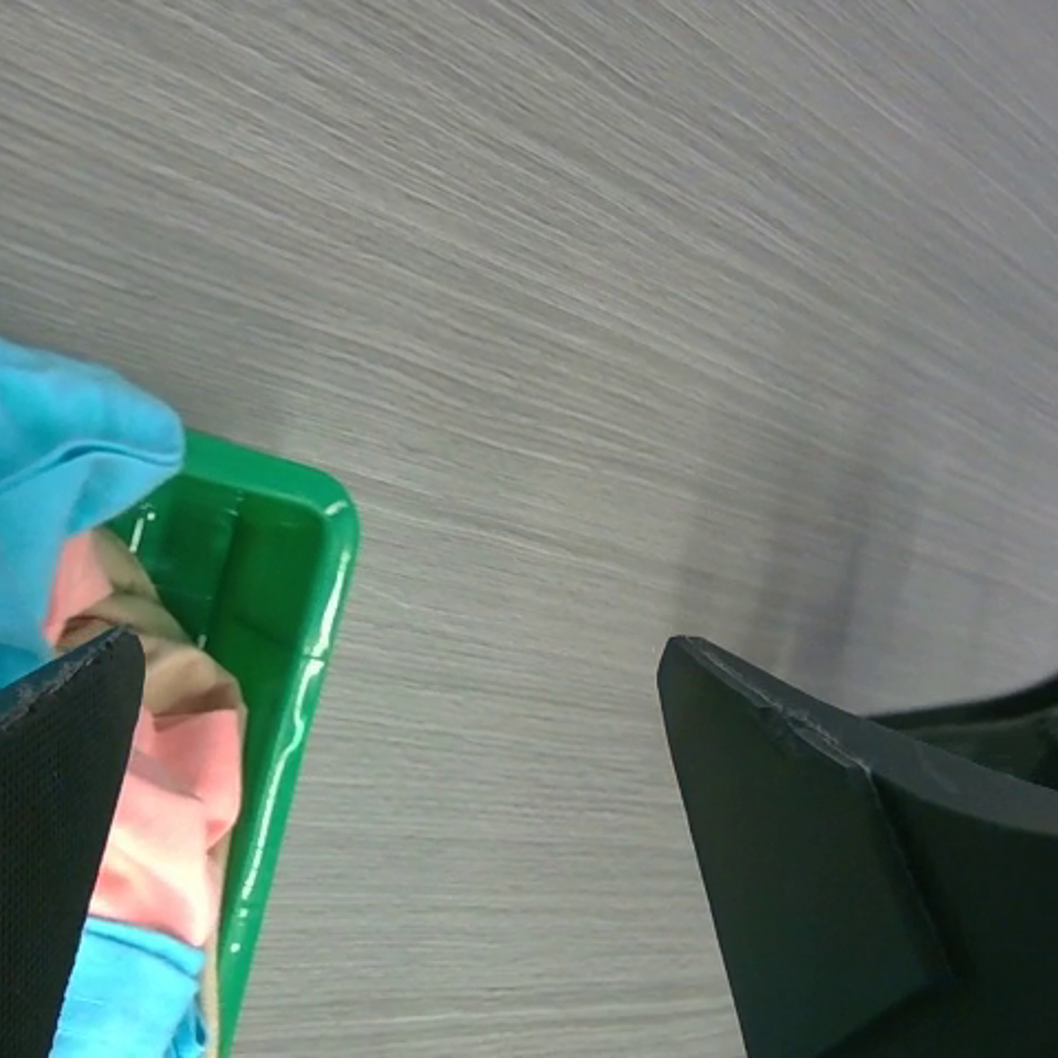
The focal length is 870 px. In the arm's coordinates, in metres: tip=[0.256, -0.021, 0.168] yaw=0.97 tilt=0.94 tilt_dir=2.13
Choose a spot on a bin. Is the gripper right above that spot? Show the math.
Bin: pixel (245, 541)
Where the gripper would land: (194, 572)
Gap right in the image ≈ 0.013 m
Gap up in the image ≈ 0.010 m
Image right, in the arm's axes = (cos(yaw), sin(yaw)) = (cos(0.97), sin(0.97)) = (0.565, 0.825)
Image up, in the arm's axes = (-sin(yaw), cos(yaw)) = (-0.825, 0.565)
Move = gap right × image right + gap up × image up = 0.013 × (0.565, 0.825) + 0.010 × (-0.825, 0.565) = (-0.001, 0.016) m
Goal = tip + move = (0.256, -0.021) + (-0.001, 0.016) = (0.255, -0.005) m
Distance to move = √((-0.001)² + 0.016²) = 0.016 m
Lined up (within 0.02 m)? 0.016 < 0.02, so yes
